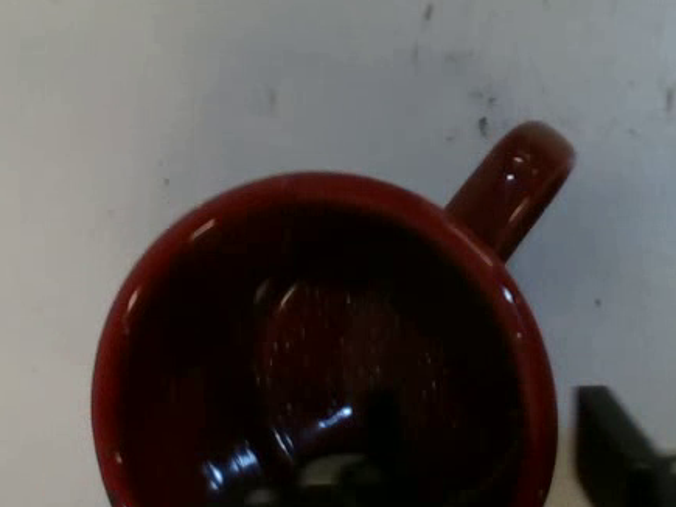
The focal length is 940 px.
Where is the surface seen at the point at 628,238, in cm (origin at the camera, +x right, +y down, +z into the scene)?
(7.9, -0.4, 25.7)

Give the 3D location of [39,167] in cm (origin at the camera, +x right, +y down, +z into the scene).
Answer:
(-9.7, -2.8, 30.5)

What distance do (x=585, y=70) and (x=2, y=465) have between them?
0.220 metres

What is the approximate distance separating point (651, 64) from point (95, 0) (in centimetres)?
17.1

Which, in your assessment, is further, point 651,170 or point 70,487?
point 70,487

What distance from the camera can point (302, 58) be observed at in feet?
0.927

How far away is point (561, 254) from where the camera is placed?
0.262 m

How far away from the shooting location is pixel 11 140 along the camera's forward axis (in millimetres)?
308

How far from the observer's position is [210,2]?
11.52 inches

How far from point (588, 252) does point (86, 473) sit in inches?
6.71

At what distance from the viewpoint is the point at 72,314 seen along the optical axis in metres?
0.301

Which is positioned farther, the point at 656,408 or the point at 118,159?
the point at 118,159

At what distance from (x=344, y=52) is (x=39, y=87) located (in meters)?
0.102

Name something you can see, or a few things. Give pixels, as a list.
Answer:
- mug (286, 310)

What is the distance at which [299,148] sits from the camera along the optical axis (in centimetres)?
28.2

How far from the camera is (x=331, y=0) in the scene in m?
0.280

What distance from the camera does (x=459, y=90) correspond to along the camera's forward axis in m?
0.270
